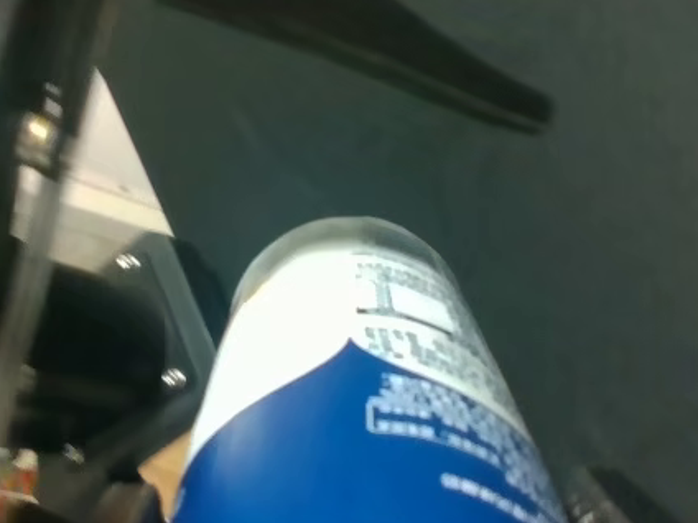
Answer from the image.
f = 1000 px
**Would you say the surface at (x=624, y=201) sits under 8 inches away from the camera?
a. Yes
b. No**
b. No

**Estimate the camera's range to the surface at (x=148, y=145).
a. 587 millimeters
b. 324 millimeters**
a. 587 millimeters

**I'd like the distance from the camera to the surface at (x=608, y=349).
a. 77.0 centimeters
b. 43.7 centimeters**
b. 43.7 centimeters

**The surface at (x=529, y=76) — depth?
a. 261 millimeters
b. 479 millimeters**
b. 479 millimeters

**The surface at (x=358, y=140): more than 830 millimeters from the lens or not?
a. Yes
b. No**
b. No

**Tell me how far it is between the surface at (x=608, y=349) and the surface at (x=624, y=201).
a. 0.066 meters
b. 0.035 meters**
a. 0.066 meters

